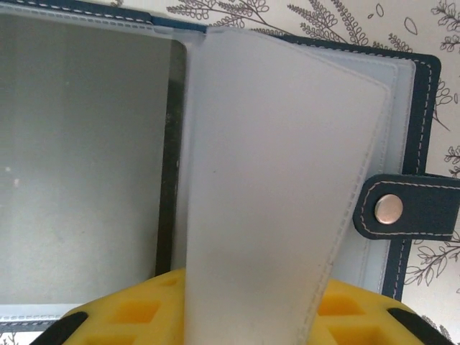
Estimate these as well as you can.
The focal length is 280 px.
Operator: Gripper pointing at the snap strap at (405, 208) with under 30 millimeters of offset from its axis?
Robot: No
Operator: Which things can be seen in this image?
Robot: The image shows an open dark blue stitched cover with clear and translucent sleeves, a strap with a metal snap, yellow gripper fingers and a surface with a printed plant pattern.
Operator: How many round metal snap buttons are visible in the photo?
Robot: One
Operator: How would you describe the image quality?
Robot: Slightly soft and grainy
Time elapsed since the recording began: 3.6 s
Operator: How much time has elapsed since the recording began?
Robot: 3.6 s
